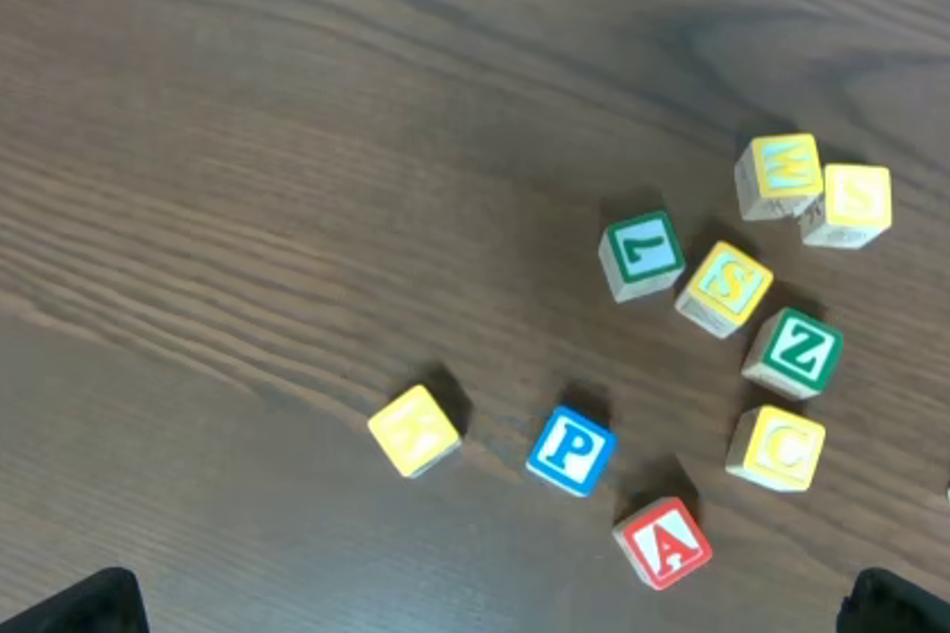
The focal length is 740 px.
[request] Reading the image line by line, starting at the top like a page of text, which of the yellow block at (785, 155) or the yellow cube at (413, 429) comes later?
[reply] the yellow cube
[request] Tracing a straight line with your finger from the yellow cube at (413, 429) toward the yellow block at (785, 155), do you move left or right?
[reply] right
[request] Knock the yellow block at (785, 155) into the yellow cube at (413, 429): which way does the yellow cube at (413, 429) go on camera, left or right?
[reply] left
